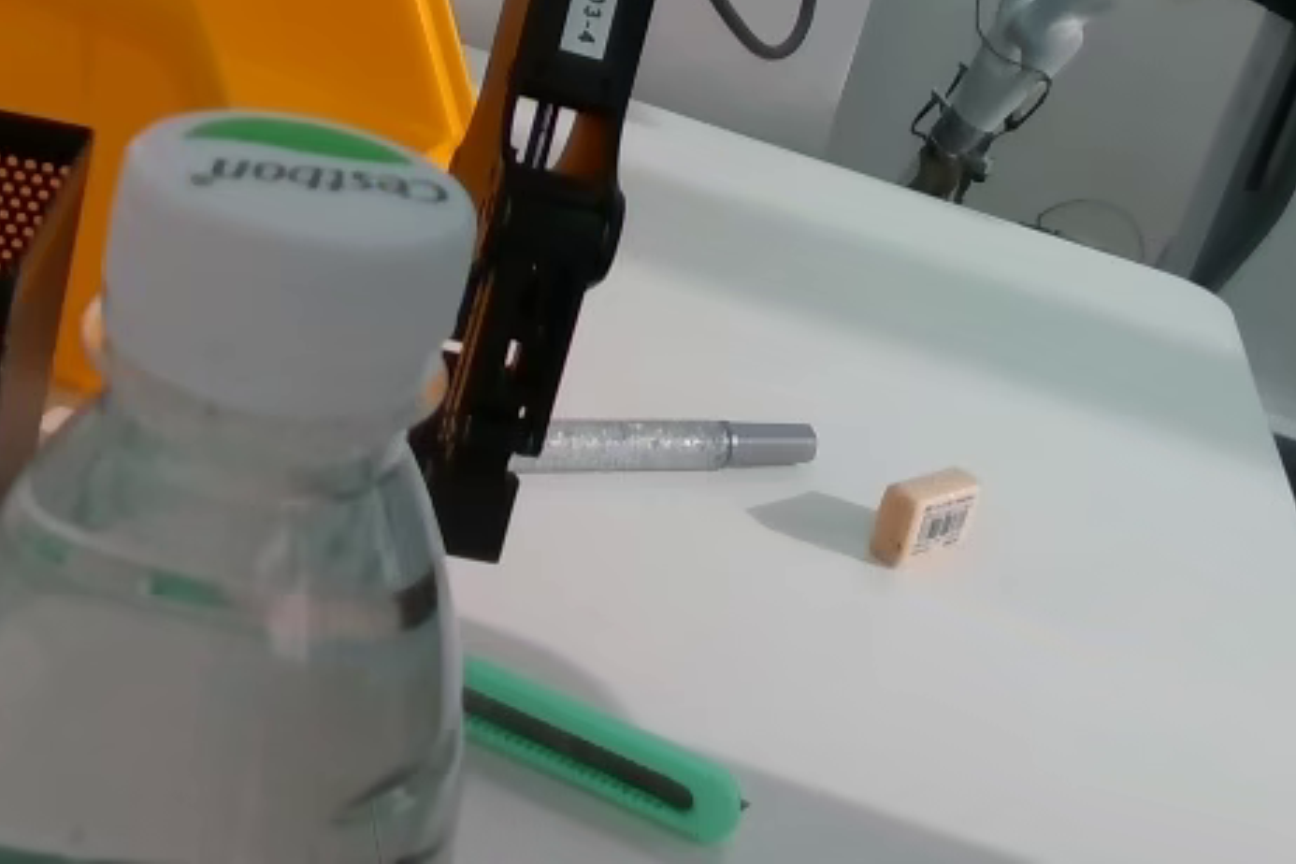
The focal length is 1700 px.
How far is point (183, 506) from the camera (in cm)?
15.2
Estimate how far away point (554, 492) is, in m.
0.465
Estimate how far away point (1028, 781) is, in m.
0.404
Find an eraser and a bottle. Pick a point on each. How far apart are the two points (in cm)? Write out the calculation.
Eraser: at (927, 514), depth ≈ 47.8 cm
Bottle: at (223, 531), depth ≈ 15.3 cm
Gap across the image ≈ 12.0 cm
Depth gap = 47.8 - 15.3 = 32.5 cm
Straight-line distance = √(gap across the image² + depth gap²) = √(12.0² + 32.5²) = 34.6 cm
